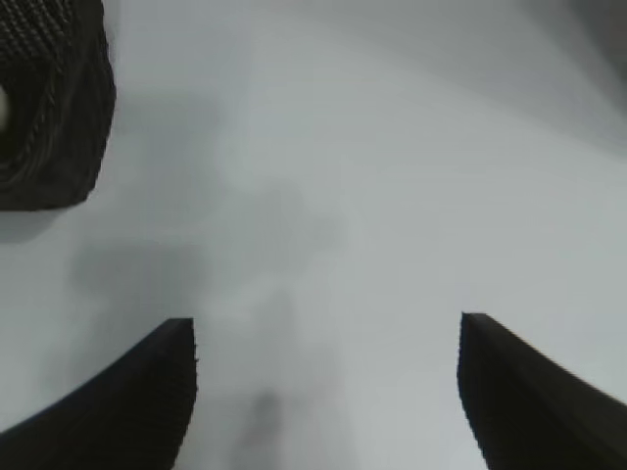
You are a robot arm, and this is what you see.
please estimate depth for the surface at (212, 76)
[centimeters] 41.8 cm.
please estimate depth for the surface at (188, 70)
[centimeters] 41.9 cm.
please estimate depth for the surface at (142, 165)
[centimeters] 38.5 cm.
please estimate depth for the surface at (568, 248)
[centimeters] 36.1 cm.
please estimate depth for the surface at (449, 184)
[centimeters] 38.5 cm.
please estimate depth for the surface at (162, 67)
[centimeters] 42.0 cm.
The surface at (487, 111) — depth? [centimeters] 41.7 cm.
